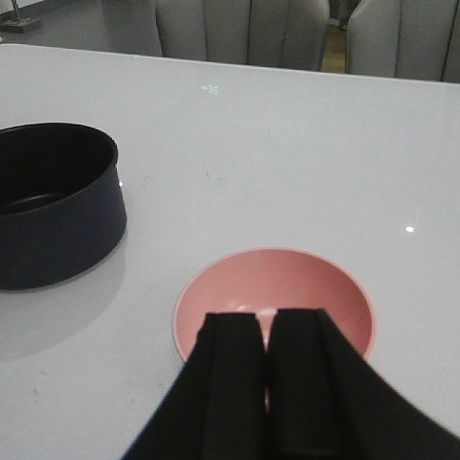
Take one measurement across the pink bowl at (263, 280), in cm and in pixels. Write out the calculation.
Actual size ≈ 13.2 cm
Edge pixels: (177, 305), (369, 301)
Size in pixels = √((369 - 177)² + (305 - 301)²) = 192 px
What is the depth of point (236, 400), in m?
0.079
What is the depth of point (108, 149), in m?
0.459
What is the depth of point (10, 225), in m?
0.363
